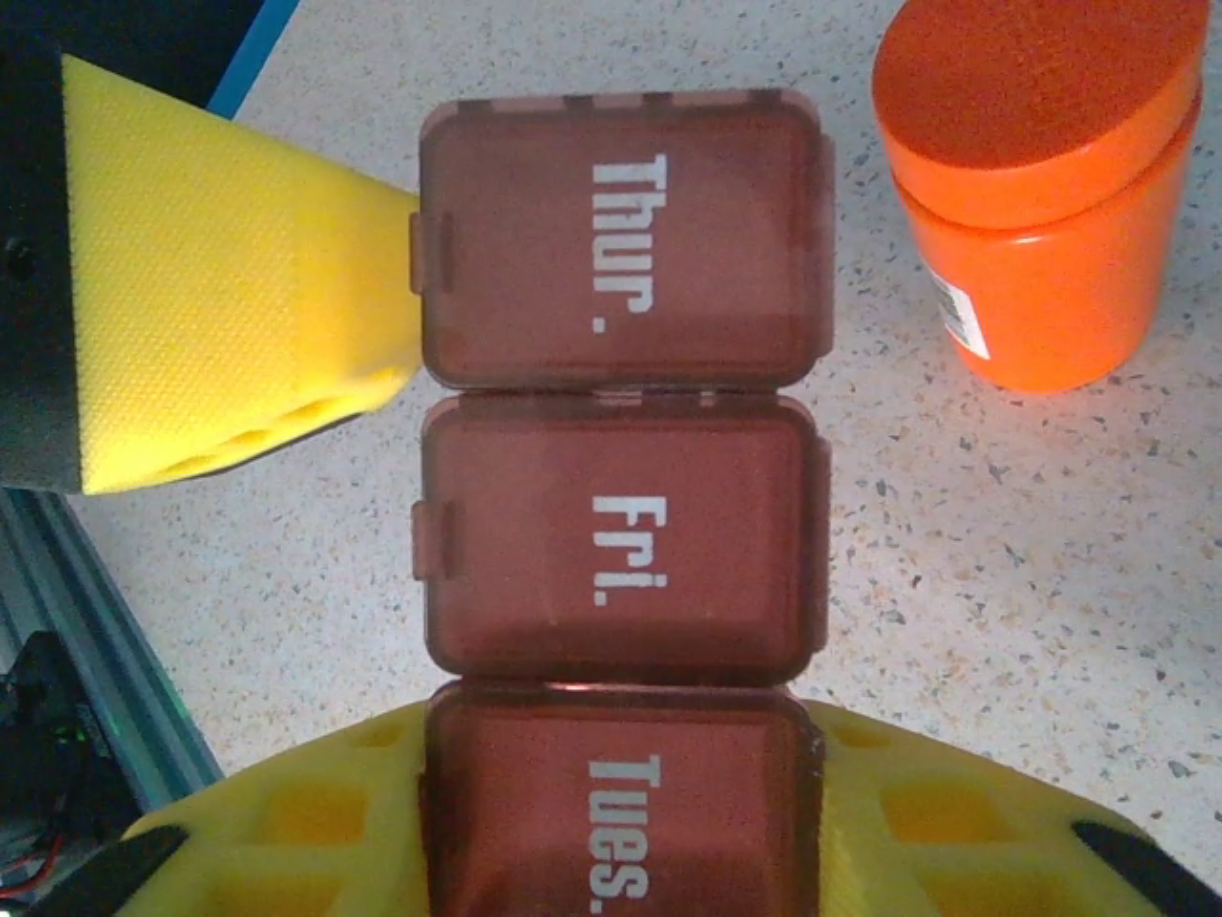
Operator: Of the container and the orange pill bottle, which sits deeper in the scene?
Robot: orange pill bottle
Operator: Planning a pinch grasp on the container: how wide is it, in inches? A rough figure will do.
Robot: 1
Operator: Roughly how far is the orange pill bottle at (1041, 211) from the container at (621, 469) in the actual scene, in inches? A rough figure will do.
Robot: 4
